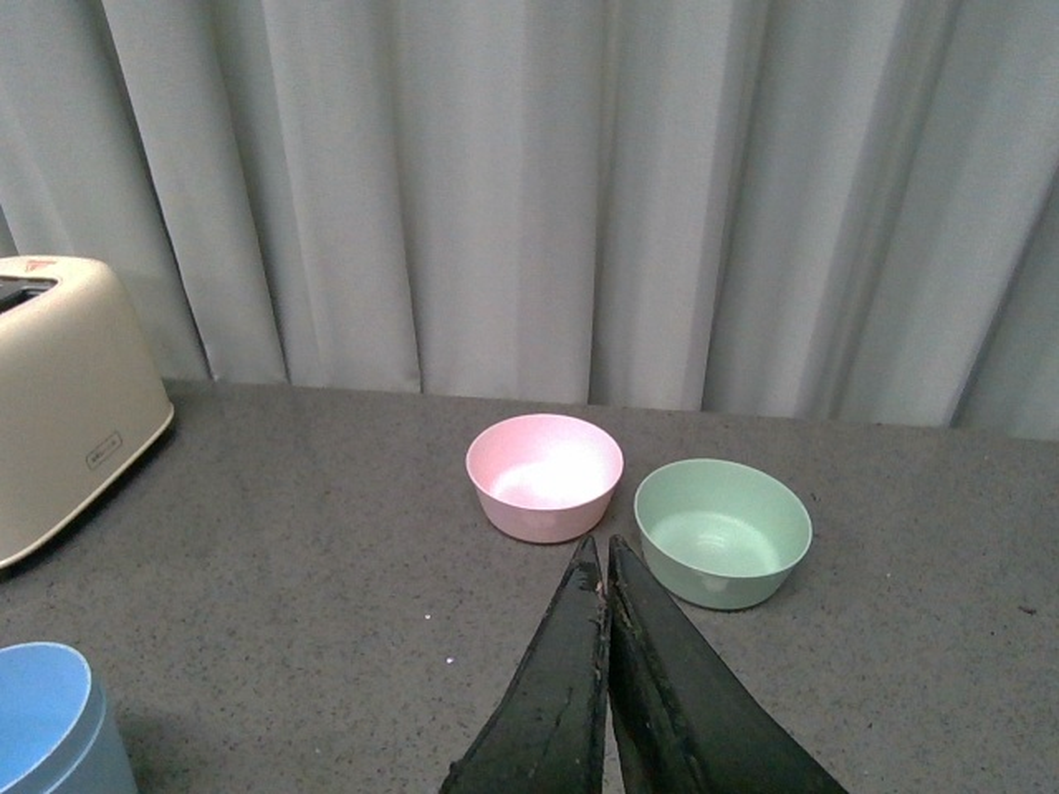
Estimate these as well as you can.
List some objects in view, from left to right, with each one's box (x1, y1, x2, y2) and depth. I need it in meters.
cream toaster: [0, 256, 174, 569]; 0.503 m
blue cup: [0, 642, 137, 794]; 0.310 m
gray curtain: [0, 0, 1059, 438]; 0.540 m
pink bowl: [467, 414, 624, 543]; 0.554 m
green bowl: [635, 458, 812, 610]; 0.493 m

